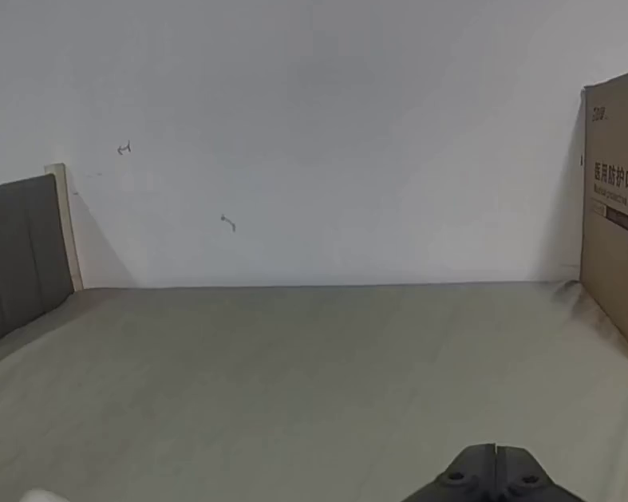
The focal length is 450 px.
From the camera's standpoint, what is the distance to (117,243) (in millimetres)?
1370

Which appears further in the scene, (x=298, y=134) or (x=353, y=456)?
(x=298, y=134)

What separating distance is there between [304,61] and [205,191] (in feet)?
1.401

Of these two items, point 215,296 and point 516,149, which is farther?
point 215,296

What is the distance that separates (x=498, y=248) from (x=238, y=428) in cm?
77.5

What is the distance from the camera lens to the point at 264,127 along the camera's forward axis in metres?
1.158

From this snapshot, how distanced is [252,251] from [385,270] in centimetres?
36.4

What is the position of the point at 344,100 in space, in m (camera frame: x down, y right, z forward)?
(-0.366, 0.059, 1.086)

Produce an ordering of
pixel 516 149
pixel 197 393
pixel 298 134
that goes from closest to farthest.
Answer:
pixel 197 393
pixel 516 149
pixel 298 134

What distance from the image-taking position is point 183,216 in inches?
50.46

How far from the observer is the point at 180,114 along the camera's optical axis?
3.991 ft

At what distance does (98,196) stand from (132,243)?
187mm

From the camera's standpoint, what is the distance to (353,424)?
0.571 metres

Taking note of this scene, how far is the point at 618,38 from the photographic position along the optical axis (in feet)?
2.792

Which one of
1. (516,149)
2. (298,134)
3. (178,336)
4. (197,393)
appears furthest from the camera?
(298,134)

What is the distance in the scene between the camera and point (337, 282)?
3.946 feet

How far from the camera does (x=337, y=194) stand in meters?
1.144

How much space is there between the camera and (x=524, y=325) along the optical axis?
0.788 m

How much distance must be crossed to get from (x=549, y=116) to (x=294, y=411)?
867 millimetres

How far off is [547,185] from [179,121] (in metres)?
0.987

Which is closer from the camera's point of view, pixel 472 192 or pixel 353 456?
pixel 353 456

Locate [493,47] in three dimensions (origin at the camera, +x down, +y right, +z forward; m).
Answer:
(-0.494, 0.394, 0.954)

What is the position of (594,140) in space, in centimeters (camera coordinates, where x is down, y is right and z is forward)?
(-26.3, 61.4, 86.5)
